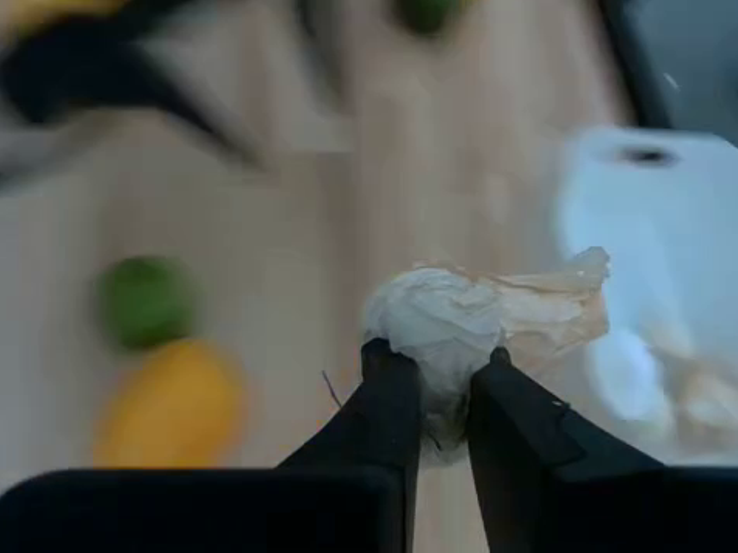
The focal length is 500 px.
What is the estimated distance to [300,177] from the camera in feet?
1.07

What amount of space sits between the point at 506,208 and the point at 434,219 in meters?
0.06

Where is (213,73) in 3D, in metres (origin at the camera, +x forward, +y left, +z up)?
(0.341, 0.103, 0.135)

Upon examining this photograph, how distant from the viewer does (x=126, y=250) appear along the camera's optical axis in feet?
0.95

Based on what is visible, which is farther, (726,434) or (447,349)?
(726,434)

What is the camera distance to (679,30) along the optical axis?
66.32 inches

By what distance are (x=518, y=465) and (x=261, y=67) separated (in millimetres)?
342

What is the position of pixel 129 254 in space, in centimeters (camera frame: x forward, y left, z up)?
(28.9, 13.3, 1.2)

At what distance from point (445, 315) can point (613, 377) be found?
0.663 feet

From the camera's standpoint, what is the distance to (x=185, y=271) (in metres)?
0.29

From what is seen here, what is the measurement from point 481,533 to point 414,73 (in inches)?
12.26

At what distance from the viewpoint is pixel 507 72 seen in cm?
39.6

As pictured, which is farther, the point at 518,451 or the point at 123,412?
the point at 123,412

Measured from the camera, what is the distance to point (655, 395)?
0.859 ft

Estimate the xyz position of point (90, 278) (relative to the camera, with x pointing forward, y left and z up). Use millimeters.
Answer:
(281, 150, -1)

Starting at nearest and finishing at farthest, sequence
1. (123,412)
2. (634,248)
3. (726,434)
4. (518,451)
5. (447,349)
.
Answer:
1. (518,451)
2. (447,349)
3. (123,412)
4. (726,434)
5. (634,248)

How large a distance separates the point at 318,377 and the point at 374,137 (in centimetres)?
16.8

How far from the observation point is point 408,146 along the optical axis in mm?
353

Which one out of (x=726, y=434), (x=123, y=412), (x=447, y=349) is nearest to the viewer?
(x=447, y=349)

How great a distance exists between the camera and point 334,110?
1.150ft

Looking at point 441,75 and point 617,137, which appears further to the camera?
point 441,75

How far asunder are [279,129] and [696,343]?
0.31 meters

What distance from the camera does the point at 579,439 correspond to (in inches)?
2.53
